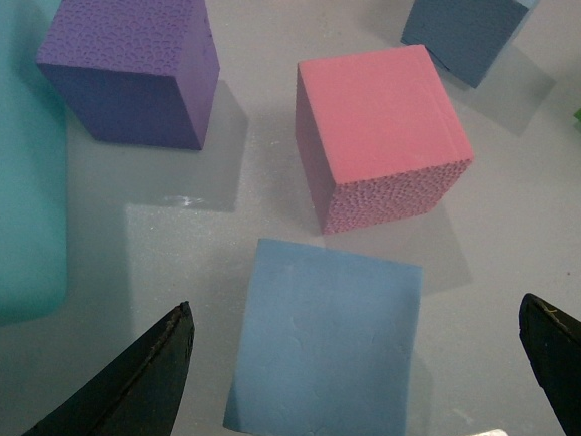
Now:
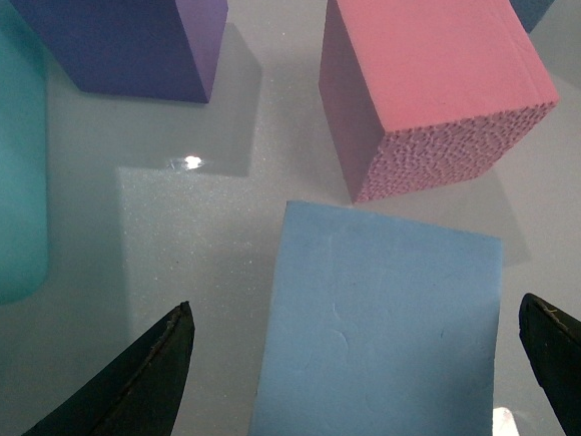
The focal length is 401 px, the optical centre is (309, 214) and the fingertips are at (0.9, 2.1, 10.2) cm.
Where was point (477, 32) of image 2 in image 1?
[411, 103]
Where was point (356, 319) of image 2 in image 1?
[308, 328]
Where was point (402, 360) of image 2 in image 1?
[341, 359]
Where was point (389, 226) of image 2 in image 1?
[336, 257]
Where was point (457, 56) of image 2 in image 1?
[395, 123]
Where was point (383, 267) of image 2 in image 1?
[330, 289]
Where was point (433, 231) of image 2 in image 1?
[368, 262]
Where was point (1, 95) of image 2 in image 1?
[31, 147]
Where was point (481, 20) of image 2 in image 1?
[415, 94]
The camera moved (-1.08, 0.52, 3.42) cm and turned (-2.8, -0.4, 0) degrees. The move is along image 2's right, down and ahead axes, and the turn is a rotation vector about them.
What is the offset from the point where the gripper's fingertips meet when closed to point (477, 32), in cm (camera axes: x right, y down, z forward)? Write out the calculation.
Match in image 1: (411, 103)
Lens distortion: small
Corrected for the turn = (411, 103) rotated by (2.8, 0.4, 0) degrees = (416, 81)
Disparity in x = 416 − 477 = -61 px
Pixels from centre = 416 − 309 = 107 px
Depth = (focal length × move right − pixels from centre × move ahead) / disparity = (401 × (-1.08) − 107 × 3.42) / (-61) = (-433.08 − 365.94) / (-61) = -799.02 / (-61) = 13.1 cm
Right of the camera = (x − centre x) × depth / focal length = (477 − 309) × 13.1 / 401 = 5.5 cm
Down from the camera = (y − centre y) × depth / focal length = (32 − 214) × 13.1 / 401 = -5.9 cm
Offset = (right, down, depth) − fingertips = (5.5, -5.9, 13.1) − (0.9, 2.1, 10.2) = (4.6, -8.0, 2.9) cm
Would closing now pinch that exact spot? no
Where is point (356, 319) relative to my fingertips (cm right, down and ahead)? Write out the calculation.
Match in image 1: (308, 328)
Lens distortion: small
Corrected for the turn = (308, 328) rotated by (2.8, 0.4, 0) degrees = (311, 307)
Disparity in x = 311 − 356 = -45 px
Pixels from centre = 311 − 309 = 2 px
Depth = (focal length × move right − pixels from centre × move ahead) / disparity = (401 × (-1.08) − 2 × 3.42) / (-45) = (-433.08 − 6.84) / (-45) = -439.92 / (-45) = 9.8 cm
Right of the camera = (x − centre x) × depth / focal length = (356 − 309) × 9.8 / 401 = 1.1 cm
Down from the camera = (y − centre y) × depth / focal length = (319 − 214) × 9.8 / 401 = 2.6 cm
Offset = (right, down, depth) − fingertips = (1.1, 2.6, 9.8) − (0.9, 2.1, 10.2) = (0.2, 0.5, -0.4) cm
Would closing now pinch that exact spot? yes
